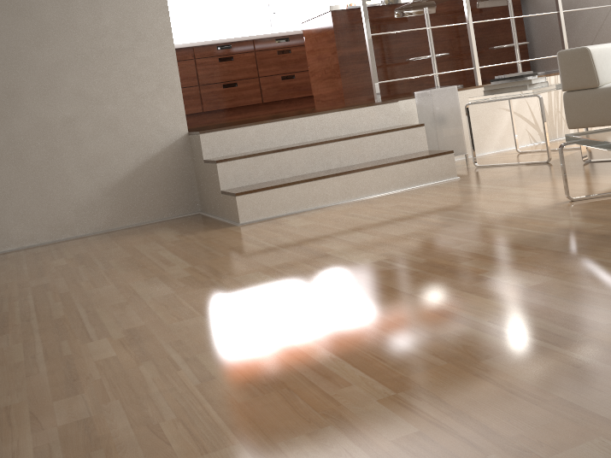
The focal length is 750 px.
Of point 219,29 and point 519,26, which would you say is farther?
point 219,29

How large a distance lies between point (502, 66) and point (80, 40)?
386cm

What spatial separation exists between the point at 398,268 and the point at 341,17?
3.98 m

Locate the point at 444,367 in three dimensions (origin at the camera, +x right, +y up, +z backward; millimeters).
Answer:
(255, -250, -1424)

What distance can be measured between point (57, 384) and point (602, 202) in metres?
1.94

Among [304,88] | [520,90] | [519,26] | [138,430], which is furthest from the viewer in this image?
[304,88]

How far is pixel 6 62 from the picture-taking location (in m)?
3.74

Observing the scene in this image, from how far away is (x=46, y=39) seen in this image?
3.80 meters

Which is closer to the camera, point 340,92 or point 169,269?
point 169,269

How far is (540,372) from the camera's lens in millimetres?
1336

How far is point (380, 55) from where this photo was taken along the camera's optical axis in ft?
19.4

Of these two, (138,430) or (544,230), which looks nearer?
(138,430)

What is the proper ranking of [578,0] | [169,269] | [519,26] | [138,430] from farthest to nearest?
[519,26] > [578,0] > [169,269] > [138,430]

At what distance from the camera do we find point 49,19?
3792 mm

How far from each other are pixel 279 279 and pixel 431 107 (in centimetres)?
235

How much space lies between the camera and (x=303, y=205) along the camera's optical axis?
362 centimetres

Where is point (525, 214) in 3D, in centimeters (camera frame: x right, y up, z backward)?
(79, 6, -271)

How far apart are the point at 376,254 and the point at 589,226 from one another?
0.67 m

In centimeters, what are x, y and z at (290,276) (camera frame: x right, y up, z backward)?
(-5, -14, -234)

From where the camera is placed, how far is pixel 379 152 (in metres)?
4.02

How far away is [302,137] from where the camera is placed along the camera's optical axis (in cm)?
411

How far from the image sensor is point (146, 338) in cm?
192

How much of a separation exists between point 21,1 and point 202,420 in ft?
10.1
